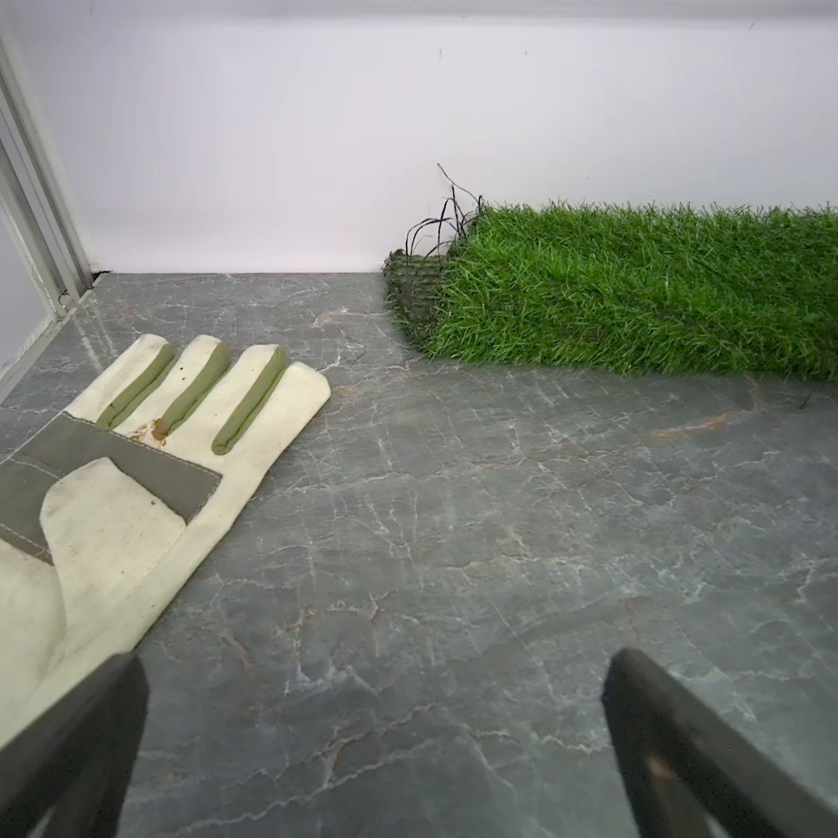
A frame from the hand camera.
Horizontally, the turf is offset from the gripper to the right.
The camera sees the turf at a depth of 31.4 centimetres.
